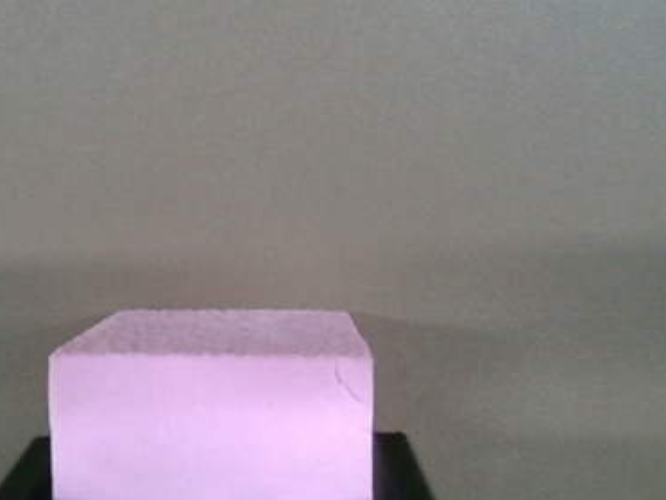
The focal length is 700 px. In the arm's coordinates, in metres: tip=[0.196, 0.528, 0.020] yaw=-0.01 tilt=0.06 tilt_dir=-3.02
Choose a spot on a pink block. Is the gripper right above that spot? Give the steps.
Pink block: pixel (213, 429)
Going straight down, the gripper lands at: (222, 455)
Gap right in the image: about 0.004 m
Gap up in the image: about 0.024 m
Image right, in the arm's axes = (cos(yaw), sin(yaw)) = (cos(-0.01), sin(-0.01)) = (1.000, -0.010)
Image up, in the arm's axes = (-sin(yaw), cos(yaw)) = (0.010, 1.000)
Move = gap right * image right + gap up * image up = 0.004 * (1.000, -0.010) + 0.024 * (0.010, 1.000) = (0.004, 0.024) m
Target = tip + move = (0.196, 0.528) + (0.004, 0.024) = (0.200, 0.552) m
Distance to move = sqrt(0.004^2 + 0.024^2) = 0.024 m
Lined up (within 0.02 m)? 0.024 >= 0.02, so no
